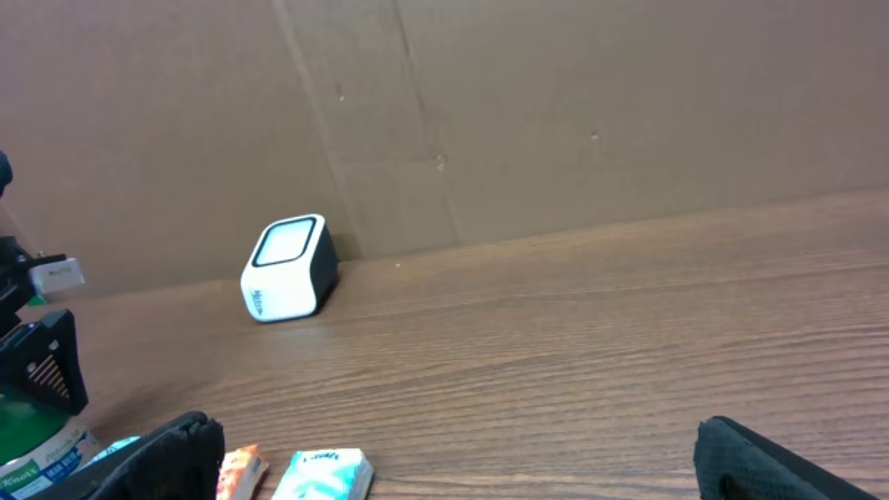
Prompt: From the jaws, how far left or right is the green round lid?
Response: left 295 mm

Prompt: How far in front of the tool tip does the green round lid sit along the approach axis, ignoring sideways offset?
Response: around 172 mm

